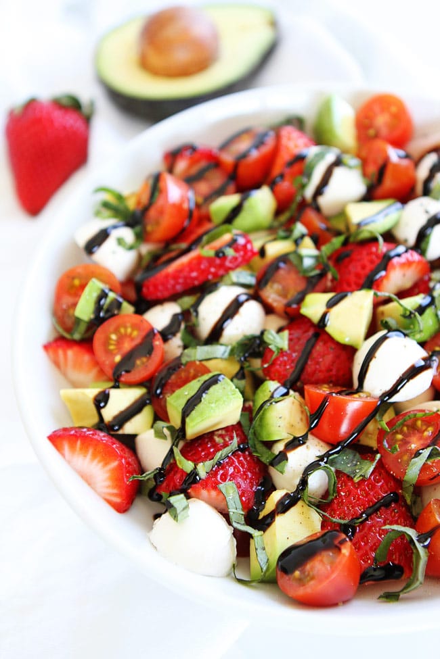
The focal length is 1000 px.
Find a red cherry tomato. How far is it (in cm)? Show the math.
Location: (319, 570)
Edge pixels: (277, 578), (359, 562)
Span in the image = √((359 − 277)² + (578 − 562)²) = 84 px
True span ≈ 2.4 cm
Depth = focal length × true span / span in the image = 1000 × 2.4 / 84 = 28.6 cm
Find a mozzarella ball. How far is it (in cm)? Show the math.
Location: (196, 540)
Edge pixels: (153, 524), (235, 555)
Span in the image = √((235 − 153)² + (555 − 524)²) = 88 px
True span ≈ 2.7 cm
Depth = focal length × true span / span in the image = 1000 × 2.7 / 88 = 30.7 cm
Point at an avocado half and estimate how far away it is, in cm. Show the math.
Location: (195, 88)
Edge pixels: (105, 86), (275, 36)
Span in the image = √((275 − 105)² + (86 − 36)²) = 177 px
True span ≈ 8.0 cm
Depth = focal length × true span / span in the image = 1000 × 8.0 / 177 = 45.2 cm
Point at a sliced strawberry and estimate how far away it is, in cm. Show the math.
Location: (375, 521)
Edge pixels: (338, 471), (405, 575)
Span in the image = √((405 − 338)² + (575 − 471)²) = 124 px
True span ≈ 3.8 cm
Depth = focal length × true span / span in the image = 1000 × 3.8 / 124 = 30.6 cm
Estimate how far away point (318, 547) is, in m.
0.289
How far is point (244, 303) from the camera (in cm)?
34.9
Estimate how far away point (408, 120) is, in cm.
39.6
